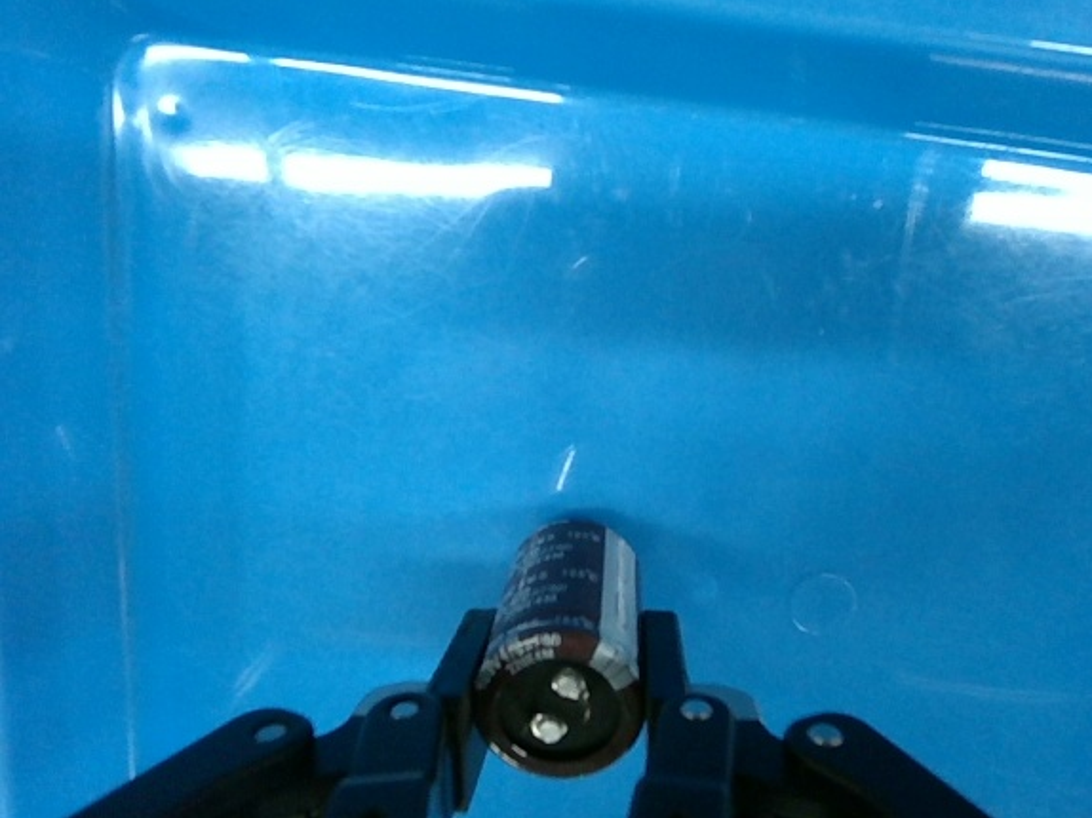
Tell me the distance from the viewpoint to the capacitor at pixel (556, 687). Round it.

5 inches

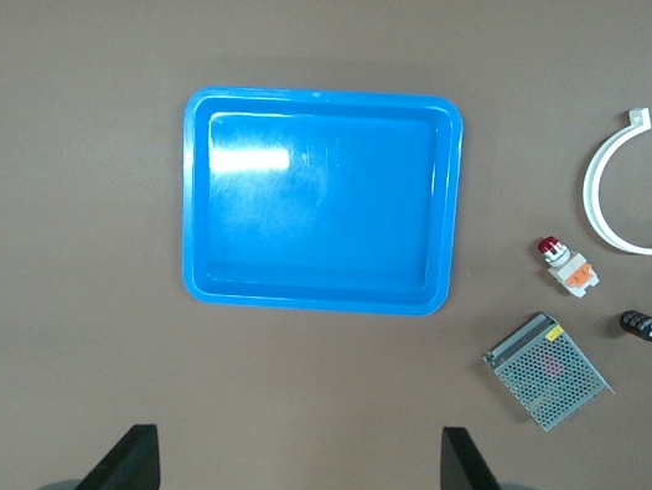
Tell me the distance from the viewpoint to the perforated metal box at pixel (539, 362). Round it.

24 inches

